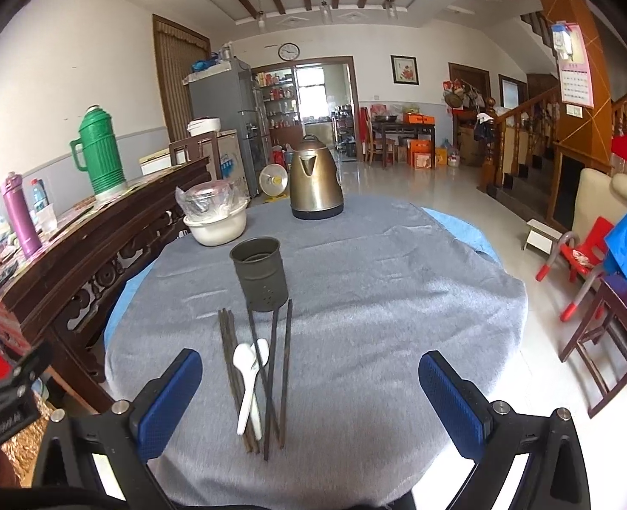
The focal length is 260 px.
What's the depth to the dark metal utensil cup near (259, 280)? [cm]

39.0 cm

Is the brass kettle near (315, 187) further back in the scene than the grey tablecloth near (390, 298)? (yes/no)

yes

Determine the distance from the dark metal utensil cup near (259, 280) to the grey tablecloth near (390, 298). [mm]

207 mm

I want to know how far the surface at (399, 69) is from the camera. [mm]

3610 mm

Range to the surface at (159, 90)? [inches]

75.8 in

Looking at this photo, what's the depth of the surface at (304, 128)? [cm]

451.8 cm

